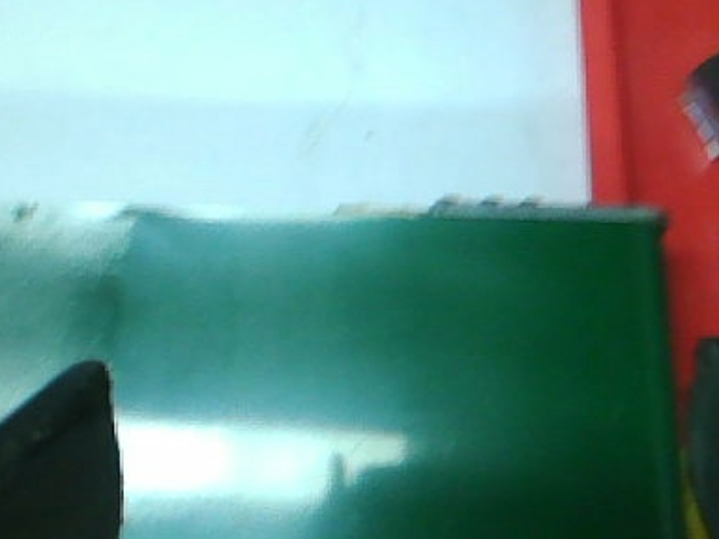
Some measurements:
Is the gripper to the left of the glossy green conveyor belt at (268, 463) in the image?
No.

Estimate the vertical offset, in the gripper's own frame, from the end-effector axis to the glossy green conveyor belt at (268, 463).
11.4 centimetres down.

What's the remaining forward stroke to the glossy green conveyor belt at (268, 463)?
~13.7 centimetres.

